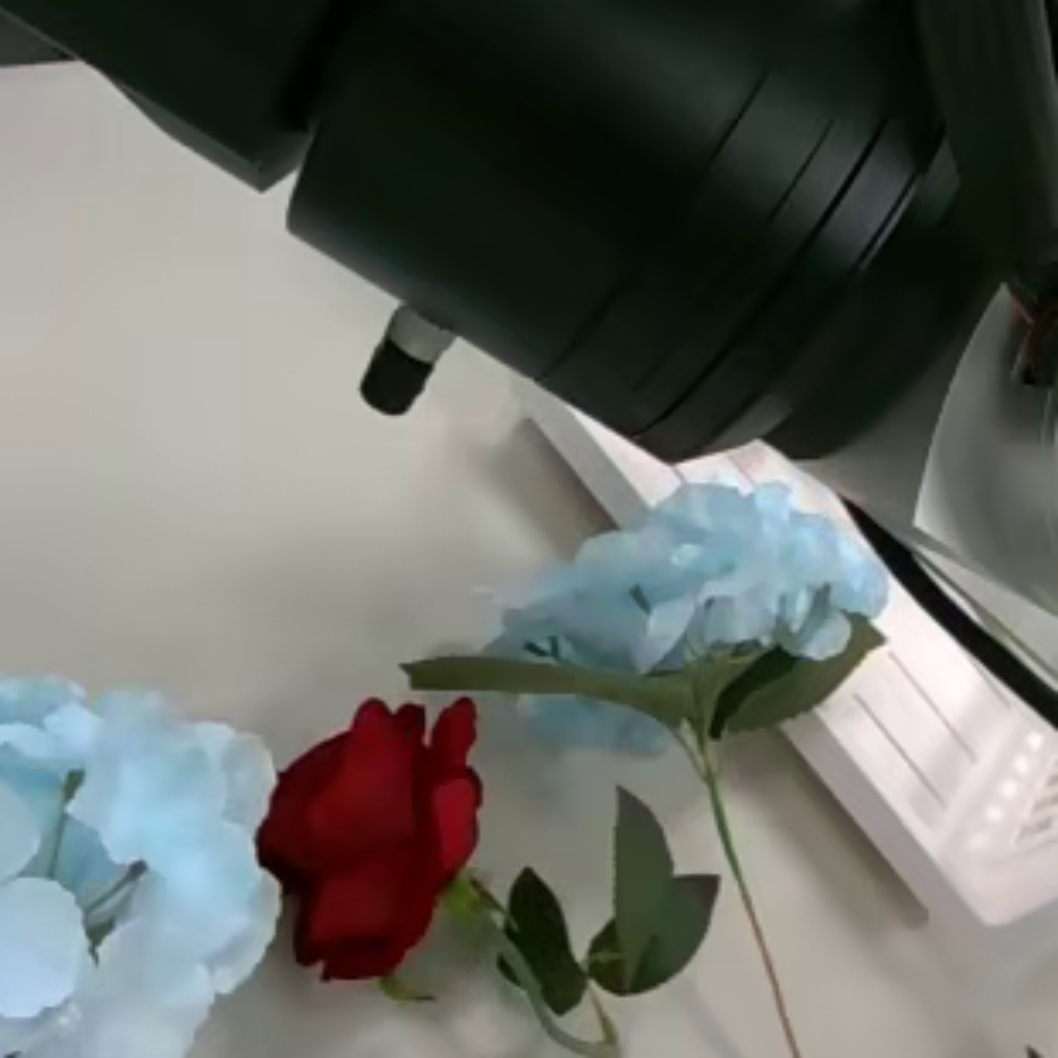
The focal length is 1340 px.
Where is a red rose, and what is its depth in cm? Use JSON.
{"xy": [365, 835], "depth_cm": 40.3}
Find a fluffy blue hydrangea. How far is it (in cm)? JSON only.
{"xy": [702, 569], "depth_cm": 48.3}
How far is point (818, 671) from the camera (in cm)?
55.6
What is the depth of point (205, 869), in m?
0.32
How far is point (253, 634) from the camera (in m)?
0.48
